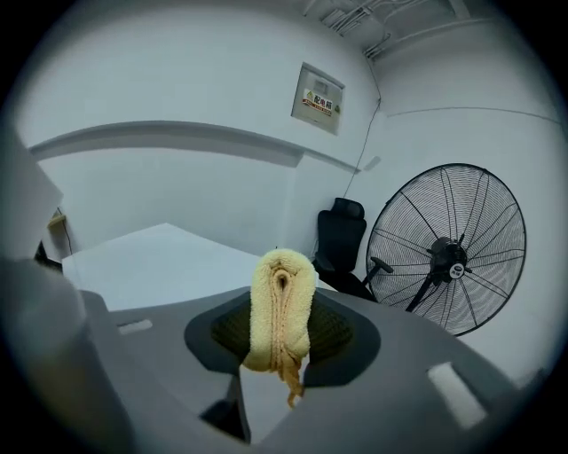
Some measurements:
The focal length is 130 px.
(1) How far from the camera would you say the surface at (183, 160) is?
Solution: 0.807 metres.
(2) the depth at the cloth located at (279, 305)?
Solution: 0.077 metres.
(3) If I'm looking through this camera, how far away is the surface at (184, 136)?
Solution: 0.751 metres.
